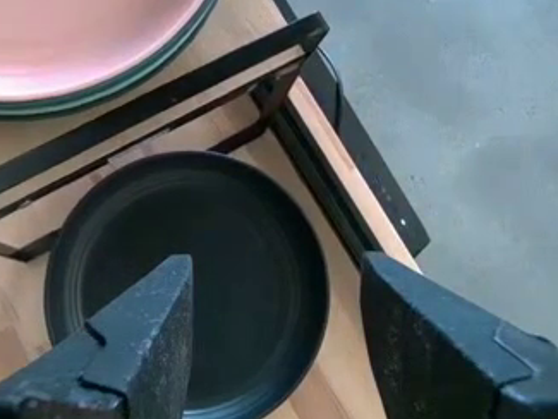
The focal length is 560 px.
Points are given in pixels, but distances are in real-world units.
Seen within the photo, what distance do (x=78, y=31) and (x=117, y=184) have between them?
0.488 ft

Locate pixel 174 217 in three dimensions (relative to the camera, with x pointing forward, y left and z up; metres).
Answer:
(0.407, 0.077, -0.005)

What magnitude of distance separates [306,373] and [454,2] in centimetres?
138.6

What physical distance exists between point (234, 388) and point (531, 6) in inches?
60.77

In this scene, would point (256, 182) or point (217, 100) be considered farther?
point (256, 182)

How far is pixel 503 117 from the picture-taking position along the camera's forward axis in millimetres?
1498

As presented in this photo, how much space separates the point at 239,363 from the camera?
40.2 cm

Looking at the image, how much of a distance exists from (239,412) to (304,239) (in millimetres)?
128

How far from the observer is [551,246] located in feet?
4.83

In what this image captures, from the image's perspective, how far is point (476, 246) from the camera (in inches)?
56.02

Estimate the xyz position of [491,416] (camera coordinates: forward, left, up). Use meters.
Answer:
(0.067, -0.024, -0.024)

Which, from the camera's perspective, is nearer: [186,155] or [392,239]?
[186,155]

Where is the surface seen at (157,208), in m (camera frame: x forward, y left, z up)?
(0.403, 0.090, 0.001)

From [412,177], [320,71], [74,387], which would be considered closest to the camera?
[74,387]

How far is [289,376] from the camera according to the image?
1.294 feet

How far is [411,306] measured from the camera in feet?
0.28

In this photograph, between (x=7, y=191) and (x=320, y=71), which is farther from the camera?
(x=320, y=71)

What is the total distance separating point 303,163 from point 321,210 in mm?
39

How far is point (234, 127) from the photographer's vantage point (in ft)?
1.43

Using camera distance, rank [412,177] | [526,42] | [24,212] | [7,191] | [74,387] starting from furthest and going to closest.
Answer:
[526,42] > [412,177] > [24,212] > [7,191] > [74,387]

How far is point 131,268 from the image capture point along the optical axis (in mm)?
396

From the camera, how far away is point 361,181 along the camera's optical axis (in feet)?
1.47

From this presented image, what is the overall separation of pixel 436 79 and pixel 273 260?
3.904 feet
